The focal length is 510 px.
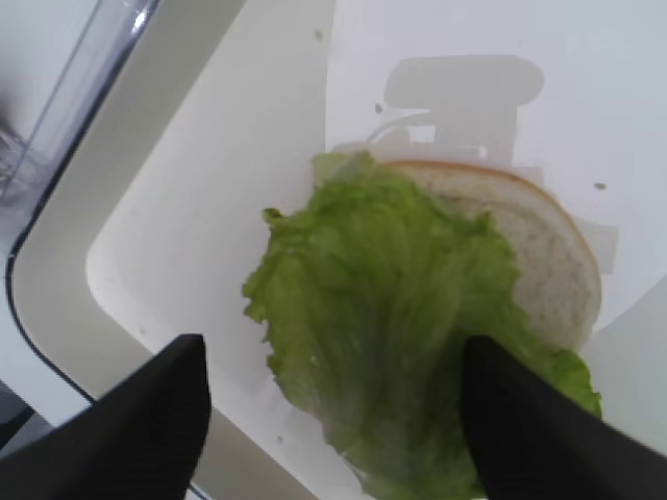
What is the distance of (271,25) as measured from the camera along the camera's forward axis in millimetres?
146

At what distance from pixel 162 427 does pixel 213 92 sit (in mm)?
103

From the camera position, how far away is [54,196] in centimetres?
15.3

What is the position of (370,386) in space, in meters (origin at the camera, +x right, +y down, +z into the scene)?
(0.008, 0.037, 0.125)

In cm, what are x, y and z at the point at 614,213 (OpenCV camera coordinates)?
(7.5, -0.6, 13.9)

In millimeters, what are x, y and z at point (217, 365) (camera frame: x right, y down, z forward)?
(-43, 47, 183)

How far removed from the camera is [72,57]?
0.163 meters

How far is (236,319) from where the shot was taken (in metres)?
0.176

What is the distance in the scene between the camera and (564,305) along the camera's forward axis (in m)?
0.135

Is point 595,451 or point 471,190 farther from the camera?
point 471,190

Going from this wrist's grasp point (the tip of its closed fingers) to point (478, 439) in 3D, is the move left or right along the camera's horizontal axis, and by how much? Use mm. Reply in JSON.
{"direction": "right", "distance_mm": 28}

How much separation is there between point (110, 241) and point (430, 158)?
114 millimetres

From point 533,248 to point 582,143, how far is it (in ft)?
0.102

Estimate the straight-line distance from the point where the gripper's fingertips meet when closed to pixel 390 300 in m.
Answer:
0.022

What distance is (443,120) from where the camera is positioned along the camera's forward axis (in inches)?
5.59

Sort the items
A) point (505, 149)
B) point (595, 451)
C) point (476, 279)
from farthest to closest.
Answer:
point (505, 149) → point (476, 279) → point (595, 451)

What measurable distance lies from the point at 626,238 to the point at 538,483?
8.9 centimetres

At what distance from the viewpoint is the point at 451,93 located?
0.458ft

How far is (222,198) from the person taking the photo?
16.4 cm

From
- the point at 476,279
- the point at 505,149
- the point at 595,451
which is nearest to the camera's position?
the point at 595,451

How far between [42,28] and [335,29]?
9.5 centimetres

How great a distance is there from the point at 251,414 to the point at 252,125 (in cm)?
10.4

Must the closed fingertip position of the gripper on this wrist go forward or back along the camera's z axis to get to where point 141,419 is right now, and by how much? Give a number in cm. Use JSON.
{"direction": "back", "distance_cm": 3.7}

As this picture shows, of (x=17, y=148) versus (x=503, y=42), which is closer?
(x=503, y=42)

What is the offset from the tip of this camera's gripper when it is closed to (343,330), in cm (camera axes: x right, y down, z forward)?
(0.2, -0.9, 0.5)

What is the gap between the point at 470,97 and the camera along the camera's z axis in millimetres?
139
